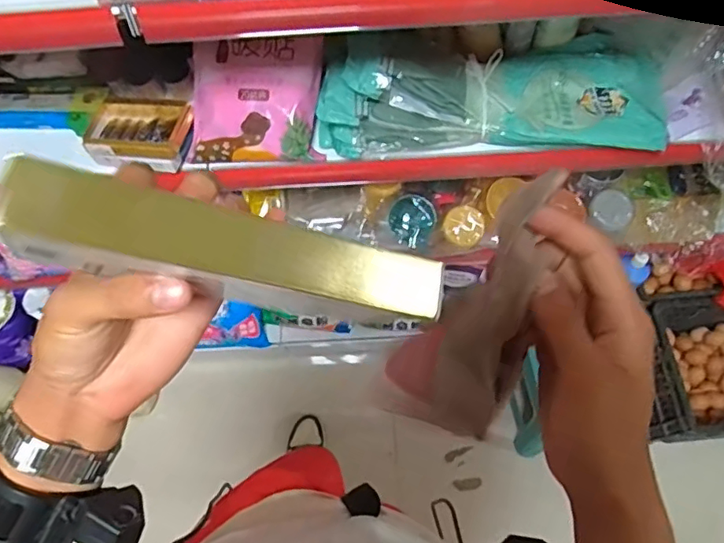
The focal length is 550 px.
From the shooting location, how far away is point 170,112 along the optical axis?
842 mm

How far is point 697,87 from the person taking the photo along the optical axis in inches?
34.95

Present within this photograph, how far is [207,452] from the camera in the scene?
158.3cm

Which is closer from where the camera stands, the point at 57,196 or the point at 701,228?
the point at 57,196

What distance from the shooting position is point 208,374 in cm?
163.3

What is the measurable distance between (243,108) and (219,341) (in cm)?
81.1

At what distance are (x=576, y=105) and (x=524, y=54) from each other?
5.11 inches

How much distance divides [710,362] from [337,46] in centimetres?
147.3

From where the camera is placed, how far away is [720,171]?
2.858 feet

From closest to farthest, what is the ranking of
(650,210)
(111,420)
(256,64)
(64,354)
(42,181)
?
(42,181) < (64,354) < (111,420) < (256,64) < (650,210)

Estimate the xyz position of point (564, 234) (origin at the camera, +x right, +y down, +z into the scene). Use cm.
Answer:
(10.3, -1.9, 27.9)

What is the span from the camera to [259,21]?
2.015ft

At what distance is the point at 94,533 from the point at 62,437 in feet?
0.174

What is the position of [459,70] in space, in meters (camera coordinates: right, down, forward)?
(0.147, -0.305, 0.838)

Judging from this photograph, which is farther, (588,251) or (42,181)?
(588,251)

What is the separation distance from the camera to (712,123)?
2.810ft

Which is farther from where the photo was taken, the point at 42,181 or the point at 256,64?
the point at 256,64

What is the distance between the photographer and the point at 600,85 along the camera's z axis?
0.870 m

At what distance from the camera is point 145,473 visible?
154.6 cm

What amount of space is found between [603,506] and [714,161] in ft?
2.546

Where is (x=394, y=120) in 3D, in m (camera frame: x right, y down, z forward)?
(0.048, -0.223, 0.813)

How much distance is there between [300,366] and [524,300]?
4.615 feet

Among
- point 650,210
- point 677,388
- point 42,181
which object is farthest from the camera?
point 677,388
